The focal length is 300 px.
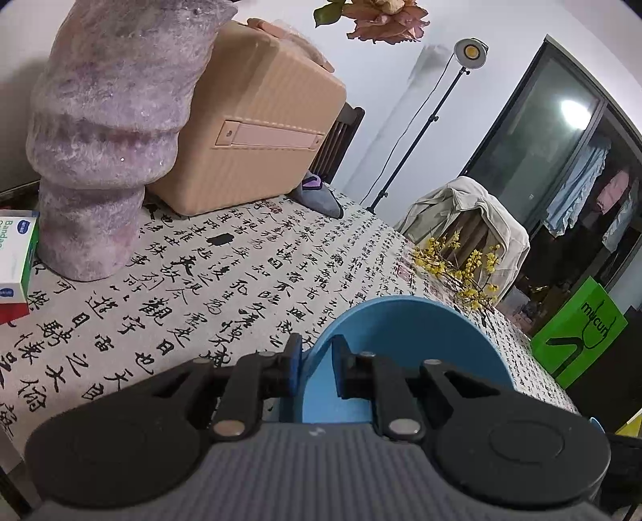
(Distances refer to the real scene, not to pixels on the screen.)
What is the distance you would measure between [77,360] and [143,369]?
53mm

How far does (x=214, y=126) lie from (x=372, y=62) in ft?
3.059

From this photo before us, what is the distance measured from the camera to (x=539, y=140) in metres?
1.578

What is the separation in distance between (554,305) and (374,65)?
379.3cm

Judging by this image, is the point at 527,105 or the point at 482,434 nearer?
the point at 482,434

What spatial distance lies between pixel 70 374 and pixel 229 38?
0.321 m

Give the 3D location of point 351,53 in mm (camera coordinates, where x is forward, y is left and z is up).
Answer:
(735, -101, 643)

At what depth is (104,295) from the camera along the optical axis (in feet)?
0.686

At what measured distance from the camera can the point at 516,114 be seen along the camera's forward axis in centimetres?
155.6

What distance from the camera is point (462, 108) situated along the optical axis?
152.4 cm

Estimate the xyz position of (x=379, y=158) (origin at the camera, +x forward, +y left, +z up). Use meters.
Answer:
(1.783, -0.390, 0.683)

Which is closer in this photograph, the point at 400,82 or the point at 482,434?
the point at 482,434

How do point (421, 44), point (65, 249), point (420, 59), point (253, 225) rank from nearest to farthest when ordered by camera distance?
point (65, 249)
point (253, 225)
point (421, 44)
point (420, 59)

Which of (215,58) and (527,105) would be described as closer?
(215,58)

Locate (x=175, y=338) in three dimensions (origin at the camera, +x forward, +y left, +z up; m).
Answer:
(0.223, 0.117, -0.058)

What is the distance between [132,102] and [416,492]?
0.213m

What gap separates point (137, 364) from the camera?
0.186m

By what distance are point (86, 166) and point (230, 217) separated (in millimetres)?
268

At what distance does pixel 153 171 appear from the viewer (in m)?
0.186

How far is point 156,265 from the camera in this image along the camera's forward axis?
26.9 cm

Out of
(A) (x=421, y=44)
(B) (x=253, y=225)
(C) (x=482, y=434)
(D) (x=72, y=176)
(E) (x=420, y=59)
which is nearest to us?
(C) (x=482, y=434)

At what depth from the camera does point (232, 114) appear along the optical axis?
0.893ft

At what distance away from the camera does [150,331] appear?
0.213m
